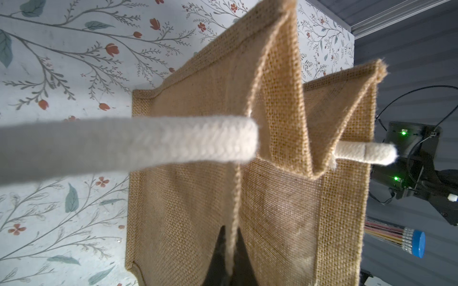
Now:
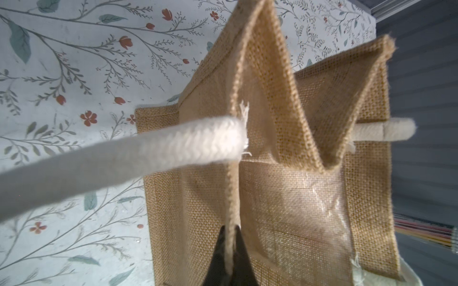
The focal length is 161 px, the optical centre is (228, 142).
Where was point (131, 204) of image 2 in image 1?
[113, 206]
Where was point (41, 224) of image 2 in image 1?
[20, 225]
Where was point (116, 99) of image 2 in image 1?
[100, 104]
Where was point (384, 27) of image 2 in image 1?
[361, 44]
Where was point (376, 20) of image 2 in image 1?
[355, 37]
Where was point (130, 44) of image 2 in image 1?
[116, 52]
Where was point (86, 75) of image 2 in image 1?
[71, 80]
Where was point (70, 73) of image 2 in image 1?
[53, 78]
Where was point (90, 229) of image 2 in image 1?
[71, 230]
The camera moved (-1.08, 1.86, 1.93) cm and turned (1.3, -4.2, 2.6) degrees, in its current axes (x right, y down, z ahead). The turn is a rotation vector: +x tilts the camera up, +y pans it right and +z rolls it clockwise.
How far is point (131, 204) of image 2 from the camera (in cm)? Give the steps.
In image 1: (113, 206)
Lens distortion: small
Corrected for the turn = (113, 206) rotated by (-1.3, 4.2, -2.6) degrees = (132, 212)
Shift in y = 212 − 204 = 8 px, too small to triangulate
Depth ≈ 22.1 cm
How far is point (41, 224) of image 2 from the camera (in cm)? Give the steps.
In image 1: (20, 225)
Lens distortion: small, but non-square pixels can throw off triangulation
Depth ≈ 18.0 cm
